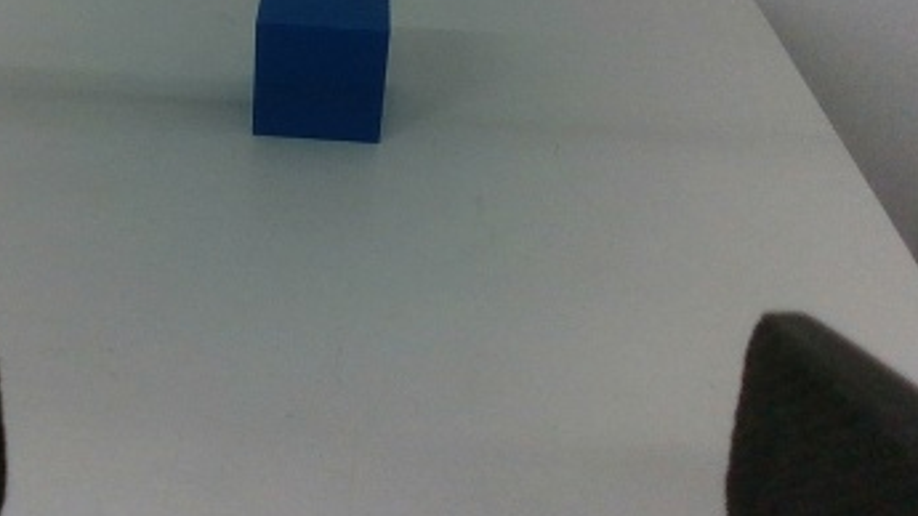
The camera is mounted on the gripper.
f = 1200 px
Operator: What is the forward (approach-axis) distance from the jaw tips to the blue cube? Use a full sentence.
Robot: In the gripper's forward direction, the gap from the tips to the blue cube measures 33.3 centimeters.
